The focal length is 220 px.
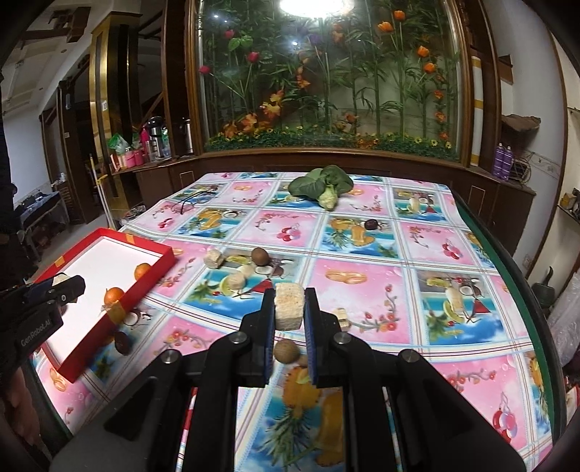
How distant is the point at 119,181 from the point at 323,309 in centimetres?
226.0

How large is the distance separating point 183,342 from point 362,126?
1352 millimetres

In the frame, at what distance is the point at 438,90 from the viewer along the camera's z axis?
89.2cm

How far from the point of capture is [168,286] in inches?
10.98

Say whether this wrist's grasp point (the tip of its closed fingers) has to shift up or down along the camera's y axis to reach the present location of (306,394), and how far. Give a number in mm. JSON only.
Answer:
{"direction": "down", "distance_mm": 93}

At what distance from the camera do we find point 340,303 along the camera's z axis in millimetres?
243

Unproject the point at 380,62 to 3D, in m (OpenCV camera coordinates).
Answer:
(0.548, -1.037, 0.915)

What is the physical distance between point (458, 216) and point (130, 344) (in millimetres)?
647

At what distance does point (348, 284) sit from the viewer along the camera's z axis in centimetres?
26.9

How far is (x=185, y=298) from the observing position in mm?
258

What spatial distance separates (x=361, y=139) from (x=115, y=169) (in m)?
2.045

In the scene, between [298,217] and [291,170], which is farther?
[291,170]

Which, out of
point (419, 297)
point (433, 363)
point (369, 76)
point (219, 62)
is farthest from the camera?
point (219, 62)

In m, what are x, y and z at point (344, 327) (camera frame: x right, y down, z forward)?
(0.059, 0.090, 0.212)

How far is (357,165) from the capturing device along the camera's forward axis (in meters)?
1.180

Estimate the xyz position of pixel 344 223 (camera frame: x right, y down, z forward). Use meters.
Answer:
(0.106, -0.029, 0.406)

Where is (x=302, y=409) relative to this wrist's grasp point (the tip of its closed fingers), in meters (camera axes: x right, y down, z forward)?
(0.011, 0.101, 0.013)

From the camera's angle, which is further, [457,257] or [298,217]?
[298,217]

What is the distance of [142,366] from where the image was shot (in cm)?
16.8

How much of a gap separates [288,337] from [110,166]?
7.225 ft

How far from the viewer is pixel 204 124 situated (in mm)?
1359

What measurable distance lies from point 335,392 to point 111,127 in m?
2.380

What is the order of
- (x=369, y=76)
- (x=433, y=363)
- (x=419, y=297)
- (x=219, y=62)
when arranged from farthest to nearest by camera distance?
(x=219, y=62)
(x=369, y=76)
(x=419, y=297)
(x=433, y=363)

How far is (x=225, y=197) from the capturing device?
55.7 cm

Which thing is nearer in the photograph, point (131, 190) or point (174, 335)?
point (174, 335)

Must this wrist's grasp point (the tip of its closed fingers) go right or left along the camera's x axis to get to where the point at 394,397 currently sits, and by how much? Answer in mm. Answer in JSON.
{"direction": "right", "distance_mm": 36}

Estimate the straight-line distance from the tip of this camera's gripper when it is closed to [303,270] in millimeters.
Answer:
169
